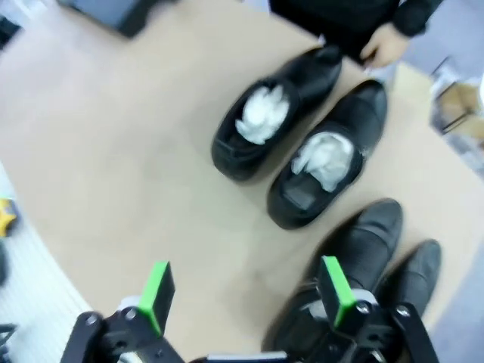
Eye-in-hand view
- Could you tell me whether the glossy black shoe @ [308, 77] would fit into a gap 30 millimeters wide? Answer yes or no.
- no
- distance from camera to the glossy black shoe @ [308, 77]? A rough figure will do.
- Approximately 35 centimeters.
